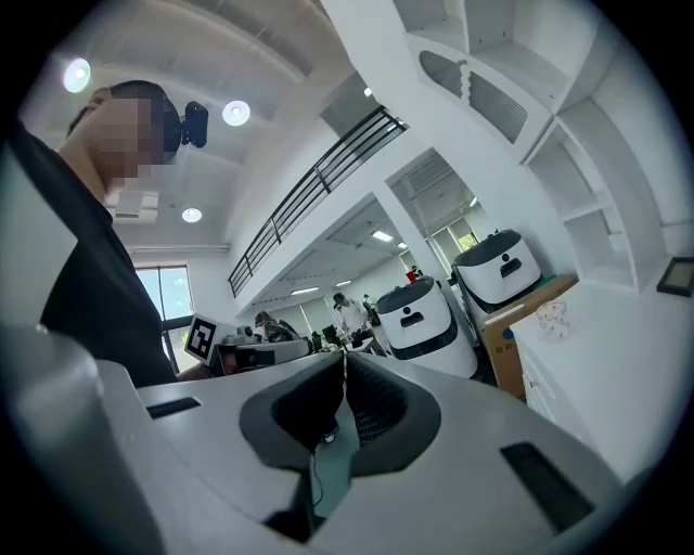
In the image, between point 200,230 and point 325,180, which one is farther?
point 200,230

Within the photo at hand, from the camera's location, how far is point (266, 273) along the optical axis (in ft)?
11.452

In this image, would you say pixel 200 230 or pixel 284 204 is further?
pixel 200 230

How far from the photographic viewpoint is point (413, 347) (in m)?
1.075

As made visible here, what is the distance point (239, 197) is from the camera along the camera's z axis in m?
4.130

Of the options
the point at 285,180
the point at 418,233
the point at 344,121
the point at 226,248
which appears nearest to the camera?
the point at 418,233

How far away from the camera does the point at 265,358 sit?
199 mm

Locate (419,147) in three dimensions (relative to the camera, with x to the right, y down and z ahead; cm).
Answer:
(92.2, -163.4, 171.1)

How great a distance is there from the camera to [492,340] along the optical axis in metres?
0.671

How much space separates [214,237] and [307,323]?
15.248 feet

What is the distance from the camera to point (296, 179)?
3.061 meters

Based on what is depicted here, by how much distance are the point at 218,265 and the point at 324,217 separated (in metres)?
4.542

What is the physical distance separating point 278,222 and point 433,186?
3.383 metres

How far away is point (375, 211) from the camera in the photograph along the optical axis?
312.7cm

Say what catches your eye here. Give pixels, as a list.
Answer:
- cup [552, 317]

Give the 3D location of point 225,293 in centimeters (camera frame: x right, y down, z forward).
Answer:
(-390.5, 59.4, 452.6)

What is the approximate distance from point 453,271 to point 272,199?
3831 millimetres

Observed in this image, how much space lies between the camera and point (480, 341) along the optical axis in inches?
47.40
